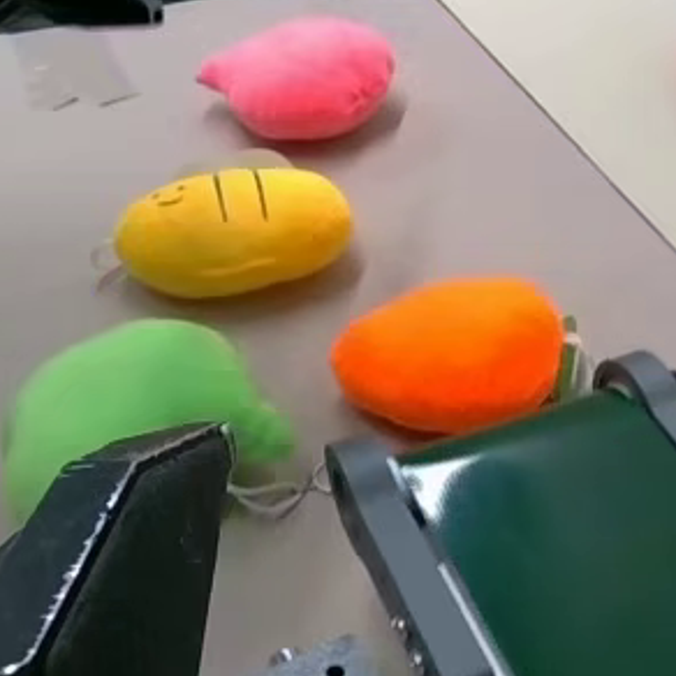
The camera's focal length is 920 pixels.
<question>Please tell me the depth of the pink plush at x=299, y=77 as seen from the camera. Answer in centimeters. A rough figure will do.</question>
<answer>~48 cm</answer>
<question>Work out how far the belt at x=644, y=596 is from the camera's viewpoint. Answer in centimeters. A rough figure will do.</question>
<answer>~24 cm</answer>
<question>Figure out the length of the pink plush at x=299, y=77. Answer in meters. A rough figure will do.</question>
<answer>~0.11 m</answer>
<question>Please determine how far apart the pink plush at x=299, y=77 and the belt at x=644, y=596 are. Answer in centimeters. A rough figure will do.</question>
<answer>~35 cm</answer>
